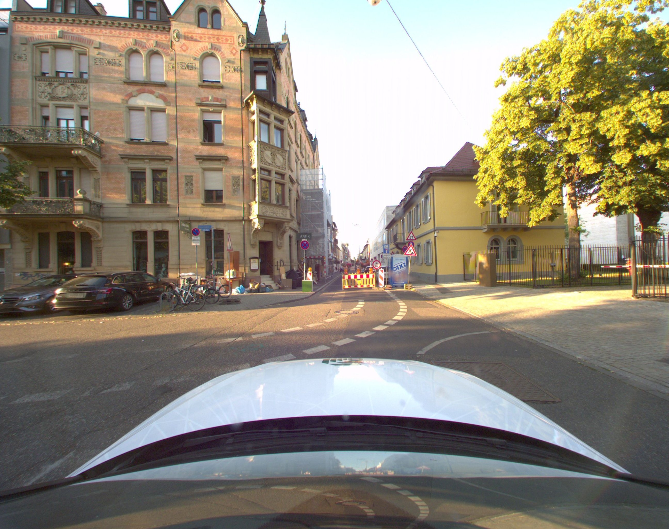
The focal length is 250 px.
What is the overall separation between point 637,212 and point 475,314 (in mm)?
15974

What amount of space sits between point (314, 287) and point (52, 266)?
1538 centimetres

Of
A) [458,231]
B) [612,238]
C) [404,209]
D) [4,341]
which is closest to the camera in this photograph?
[4,341]

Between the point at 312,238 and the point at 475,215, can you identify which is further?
the point at 312,238

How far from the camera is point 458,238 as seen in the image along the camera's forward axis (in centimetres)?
1884

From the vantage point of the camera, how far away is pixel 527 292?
1146 cm

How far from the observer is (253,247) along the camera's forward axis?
15931mm

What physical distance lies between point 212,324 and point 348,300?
5.66m

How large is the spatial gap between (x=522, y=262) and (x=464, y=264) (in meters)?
4.73

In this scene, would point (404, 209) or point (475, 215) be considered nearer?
point (475, 215)

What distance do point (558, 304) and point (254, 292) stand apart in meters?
13.8

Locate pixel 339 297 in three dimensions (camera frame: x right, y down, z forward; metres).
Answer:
(0.03, 1.68, 12.25)

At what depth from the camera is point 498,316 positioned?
737 centimetres

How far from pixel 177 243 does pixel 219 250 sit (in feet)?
14.4

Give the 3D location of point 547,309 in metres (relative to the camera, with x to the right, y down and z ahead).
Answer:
(6.59, 1.43, 7.91)

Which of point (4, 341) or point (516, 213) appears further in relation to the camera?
point (516, 213)

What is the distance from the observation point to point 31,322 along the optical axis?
7984 mm

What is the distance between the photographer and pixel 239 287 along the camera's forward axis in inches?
587

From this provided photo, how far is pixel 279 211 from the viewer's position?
1629 cm

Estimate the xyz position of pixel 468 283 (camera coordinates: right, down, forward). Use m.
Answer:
(8.82, 1.37, 17.07)

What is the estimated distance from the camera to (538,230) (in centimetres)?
1956

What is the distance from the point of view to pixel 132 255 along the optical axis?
15266mm

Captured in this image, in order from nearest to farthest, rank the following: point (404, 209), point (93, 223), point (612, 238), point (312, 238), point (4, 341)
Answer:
point (4, 341) → point (93, 223) → point (312, 238) → point (404, 209) → point (612, 238)
